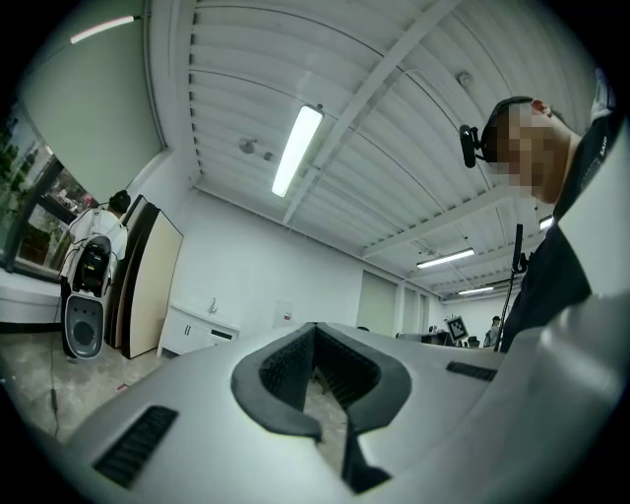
**What distance is point (255, 203) from the camera at?**
9.0ft

**Give me the range from the camera to point (424, 288).**
15.0ft

**What's the as-the-crow-flies distance from point (248, 230) to point (255, 203)?**
1.8ft

**I want to know how far point (442, 231) is from point (424, 288).**
10.9ft

**What's the 3D distance point (279, 313) to point (421, 230)?**
8.8ft

